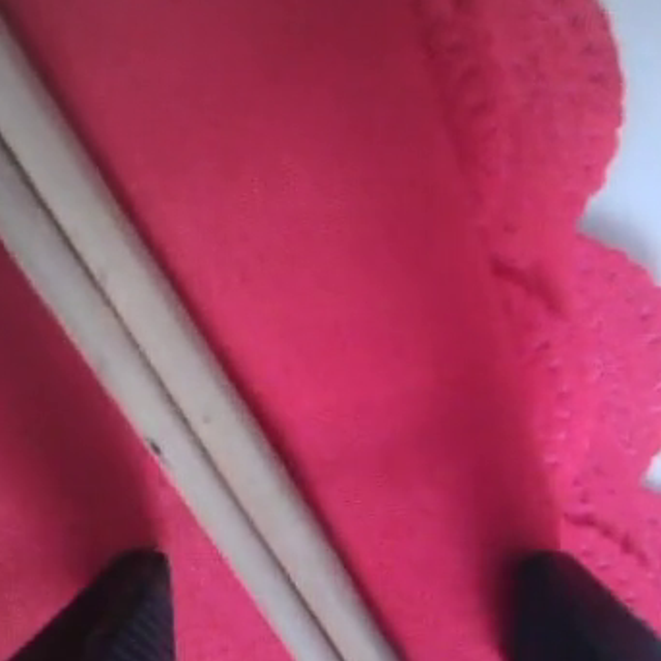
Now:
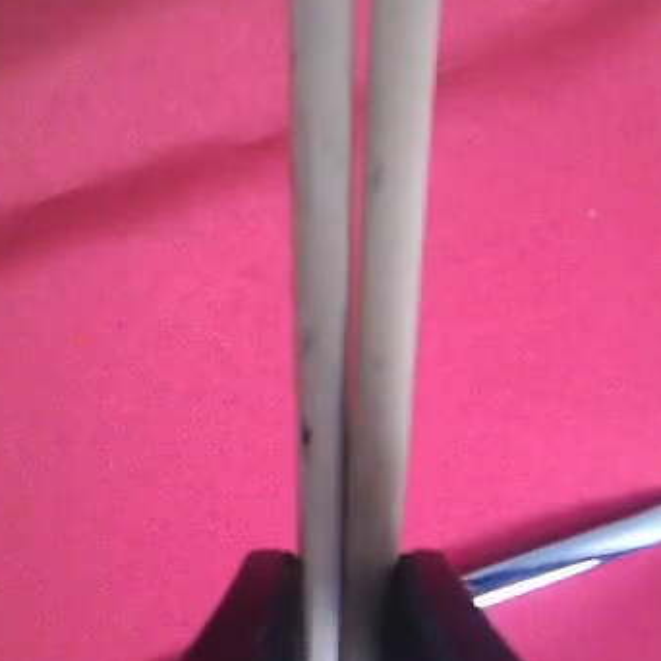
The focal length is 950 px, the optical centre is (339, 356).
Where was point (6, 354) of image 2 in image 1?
out of view
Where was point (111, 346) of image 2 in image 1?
out of view
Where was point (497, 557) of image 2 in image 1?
out of view
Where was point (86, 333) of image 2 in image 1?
out of view
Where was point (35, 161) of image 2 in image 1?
out of view
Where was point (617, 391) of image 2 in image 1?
out of view
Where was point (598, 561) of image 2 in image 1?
out of view
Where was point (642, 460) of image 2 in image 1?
out of view
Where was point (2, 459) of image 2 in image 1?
out of view
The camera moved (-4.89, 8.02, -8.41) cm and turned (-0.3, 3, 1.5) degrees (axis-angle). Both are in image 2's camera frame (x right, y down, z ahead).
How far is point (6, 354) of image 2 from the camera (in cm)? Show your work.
In image 1: out of view, so can't triangulate
Depth ≈ 20.2 cm
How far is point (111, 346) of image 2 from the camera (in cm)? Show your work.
In image 1: out of view, so can't triangulate
Depth ≈ 20.6 cm
